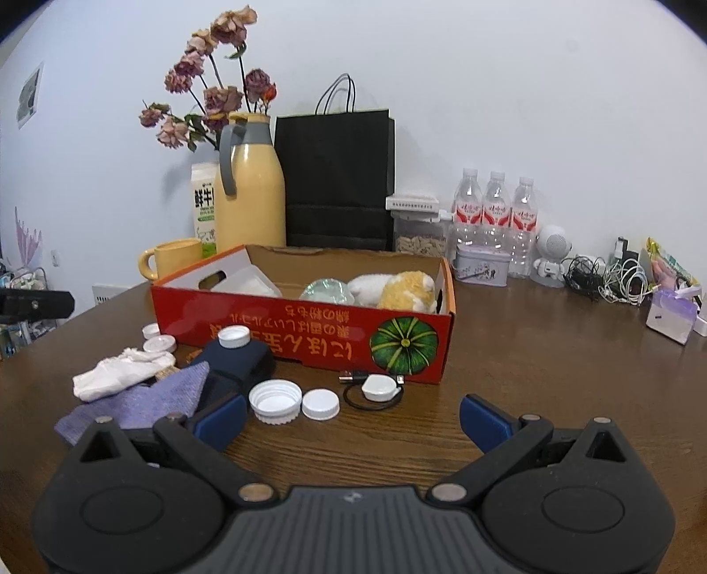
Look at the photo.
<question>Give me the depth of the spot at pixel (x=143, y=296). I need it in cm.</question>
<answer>approx. 49.4 cm</answer>
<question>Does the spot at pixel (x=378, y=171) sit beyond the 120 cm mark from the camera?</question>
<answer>no</answer>
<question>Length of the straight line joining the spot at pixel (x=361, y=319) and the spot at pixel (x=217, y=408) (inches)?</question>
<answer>approx. 7.2 in</answer>
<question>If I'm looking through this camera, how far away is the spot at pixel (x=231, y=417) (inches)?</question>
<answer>approx. 4.4 in</answer>
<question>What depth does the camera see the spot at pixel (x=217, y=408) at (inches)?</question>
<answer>approx. 4.1 in</answer>
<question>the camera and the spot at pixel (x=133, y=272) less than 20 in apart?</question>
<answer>no</answer>
